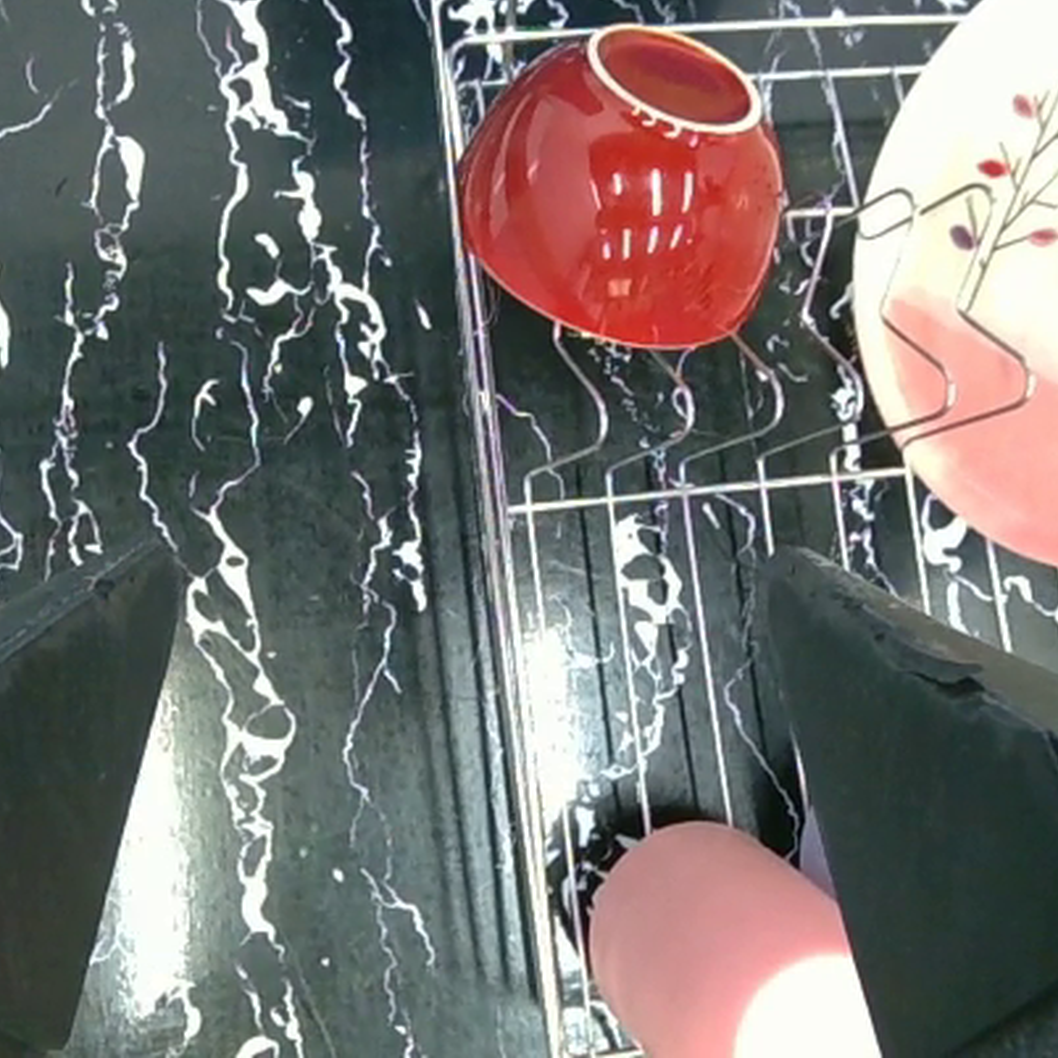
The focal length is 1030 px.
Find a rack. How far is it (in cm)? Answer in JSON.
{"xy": [646, 477], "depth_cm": 41.3}
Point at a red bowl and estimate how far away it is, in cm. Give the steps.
Position in the image: (622, 175)
Edges: (474, 139), (778, 226)
Span in the image = √((778 − 474)² + (226 − 139)²) = 316 px
True span ≈ 10.3 cm
Depth = focal length × true span ÷ span in the image = 1030 × 10.3 ÷ 316 = 33.6 cm
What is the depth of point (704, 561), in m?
0.409
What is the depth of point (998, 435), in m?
0.357
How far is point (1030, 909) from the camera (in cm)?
8.1
